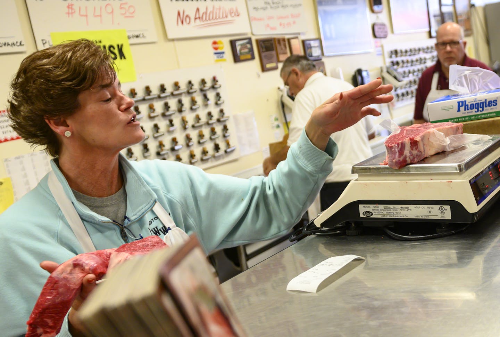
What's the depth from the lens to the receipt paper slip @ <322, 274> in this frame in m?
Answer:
~1.47m
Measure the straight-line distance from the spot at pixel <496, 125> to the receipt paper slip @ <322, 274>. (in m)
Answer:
~0.64m
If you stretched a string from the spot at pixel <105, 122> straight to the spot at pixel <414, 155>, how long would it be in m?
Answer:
~0.70m
